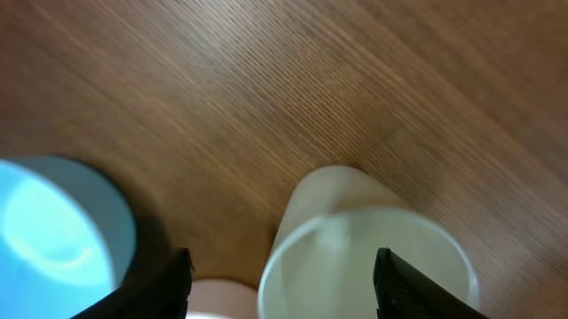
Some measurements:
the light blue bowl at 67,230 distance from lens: 19.7 cm.
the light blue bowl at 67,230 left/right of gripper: Left.
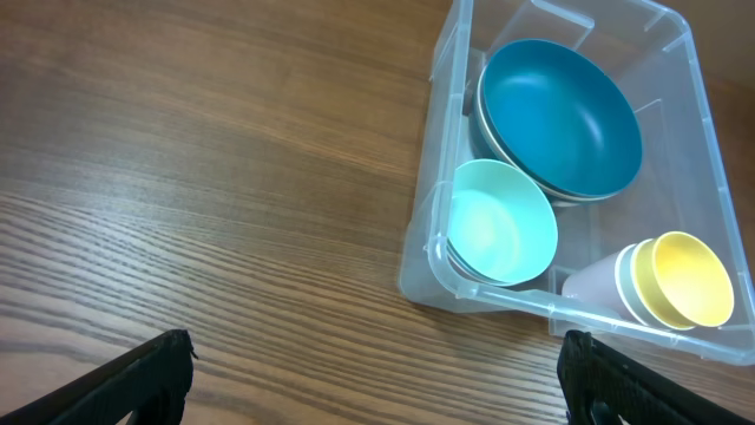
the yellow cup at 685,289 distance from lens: 29.9 cm.
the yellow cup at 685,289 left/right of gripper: Right.
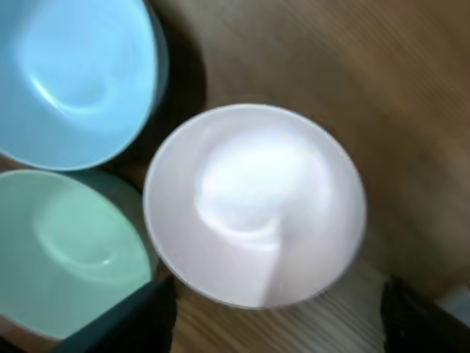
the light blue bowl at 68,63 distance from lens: 19.6 cm.
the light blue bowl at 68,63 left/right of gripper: Left.
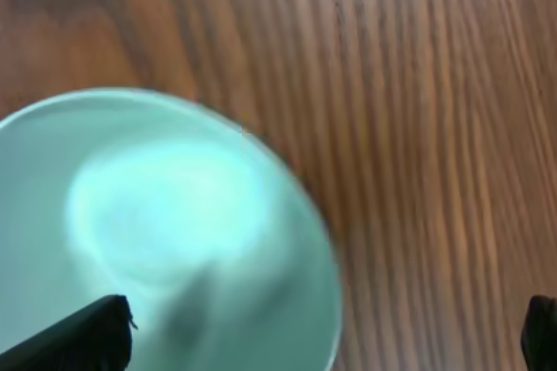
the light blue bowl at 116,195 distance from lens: 16.8 cm.
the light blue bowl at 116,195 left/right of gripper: Left.
